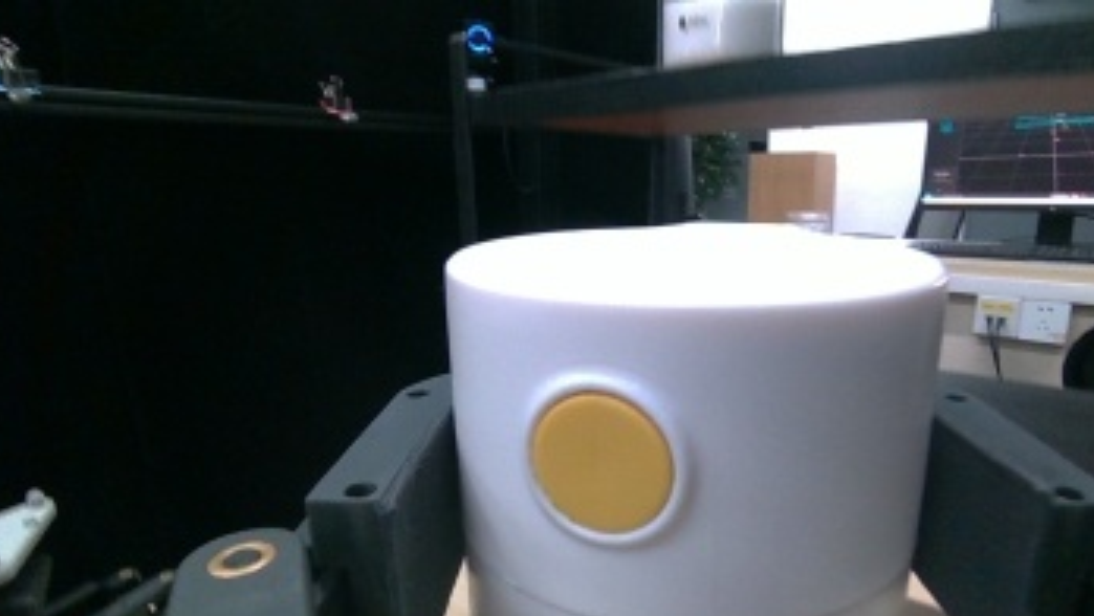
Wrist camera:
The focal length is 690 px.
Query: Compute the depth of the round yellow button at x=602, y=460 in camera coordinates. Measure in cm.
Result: Looks like 7 cm.
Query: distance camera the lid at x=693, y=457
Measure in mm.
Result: Looks like 66 mm.
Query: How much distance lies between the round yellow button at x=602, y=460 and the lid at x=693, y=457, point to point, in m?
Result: They're about 0.01 m apart.
